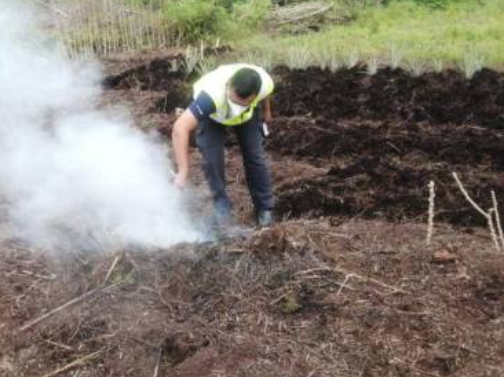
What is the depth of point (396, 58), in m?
8.96
